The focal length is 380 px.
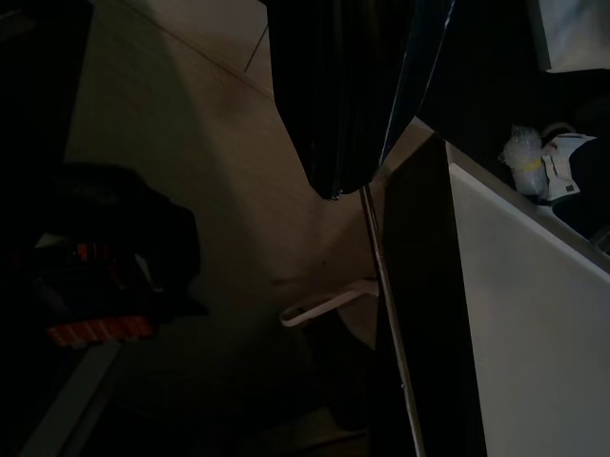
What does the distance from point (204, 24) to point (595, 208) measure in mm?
950

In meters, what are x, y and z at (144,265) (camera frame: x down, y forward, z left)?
(0.097, 1.053, 0.444)

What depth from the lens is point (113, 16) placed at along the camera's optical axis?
794 mm

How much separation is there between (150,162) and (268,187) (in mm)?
331

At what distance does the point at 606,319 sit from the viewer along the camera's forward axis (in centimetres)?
77.9

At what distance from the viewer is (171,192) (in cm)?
109.3

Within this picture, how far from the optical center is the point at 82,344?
110.4 cm

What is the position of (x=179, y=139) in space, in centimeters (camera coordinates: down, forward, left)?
(-23.1, 96.0, 31.4)

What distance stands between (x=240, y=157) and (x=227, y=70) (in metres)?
0.21

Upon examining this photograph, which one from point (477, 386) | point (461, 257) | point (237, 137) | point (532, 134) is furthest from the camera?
point (237, 137)

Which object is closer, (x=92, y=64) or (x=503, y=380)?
(x=503, y=380)

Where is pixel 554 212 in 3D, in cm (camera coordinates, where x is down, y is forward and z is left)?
(-4.1, 88.4, -59.2)

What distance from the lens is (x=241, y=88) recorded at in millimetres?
842

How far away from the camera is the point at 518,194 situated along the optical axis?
85.4 centimetres

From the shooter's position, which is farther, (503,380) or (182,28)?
(182,28)

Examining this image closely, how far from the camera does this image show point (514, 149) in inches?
29.84

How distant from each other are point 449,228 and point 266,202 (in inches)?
21.32

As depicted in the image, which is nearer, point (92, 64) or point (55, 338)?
point (92, 64)

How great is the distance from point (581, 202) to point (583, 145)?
153mm

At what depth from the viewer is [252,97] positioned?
851 mm

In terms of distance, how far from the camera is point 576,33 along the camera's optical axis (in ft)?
1.93

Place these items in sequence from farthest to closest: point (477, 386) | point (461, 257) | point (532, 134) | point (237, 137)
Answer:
point (237, 137), point (532, 134), point (461, 257), point (477, 386)

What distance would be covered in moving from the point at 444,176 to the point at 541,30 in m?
0.27
